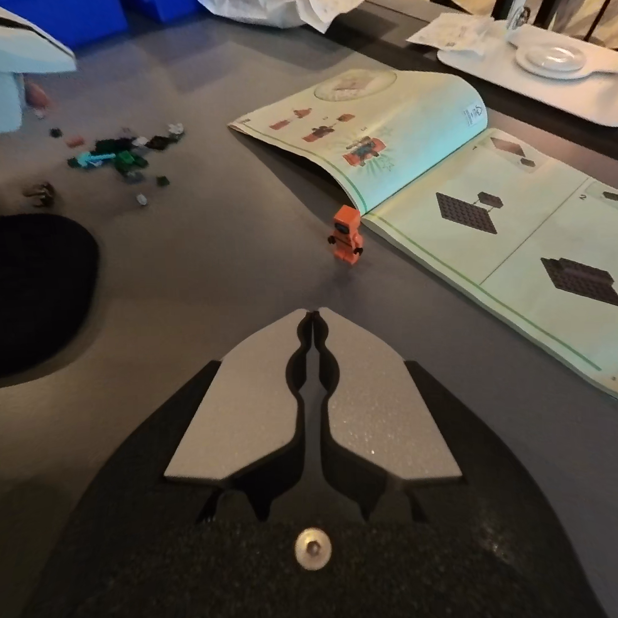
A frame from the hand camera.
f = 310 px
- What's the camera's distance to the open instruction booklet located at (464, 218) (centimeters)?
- It's roughly 24.4 centimeters from the lens.
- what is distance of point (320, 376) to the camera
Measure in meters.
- Point (320, 376) sits about 0.108 meters away.
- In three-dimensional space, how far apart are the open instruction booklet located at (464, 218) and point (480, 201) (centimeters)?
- Roughly 2.6 centimeters.
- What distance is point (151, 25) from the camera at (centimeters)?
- It's roughly 47.6 centimeters from the lens.
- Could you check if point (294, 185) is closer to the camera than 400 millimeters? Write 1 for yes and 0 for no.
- 1
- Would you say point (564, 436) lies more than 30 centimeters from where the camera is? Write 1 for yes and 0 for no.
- 0
